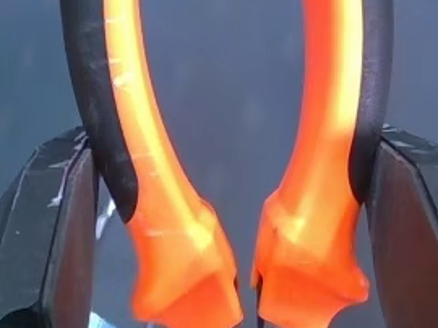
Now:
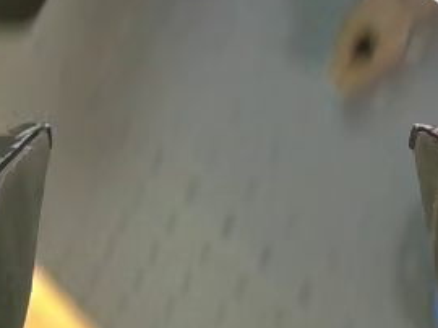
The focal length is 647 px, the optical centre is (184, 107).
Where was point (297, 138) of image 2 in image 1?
out of view
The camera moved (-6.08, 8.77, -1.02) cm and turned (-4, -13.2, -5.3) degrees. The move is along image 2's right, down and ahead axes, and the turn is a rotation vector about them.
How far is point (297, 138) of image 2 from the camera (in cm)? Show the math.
Same point in image 1: out of view, so can't triangulate
Depth by eye ≈ 27.7 cm
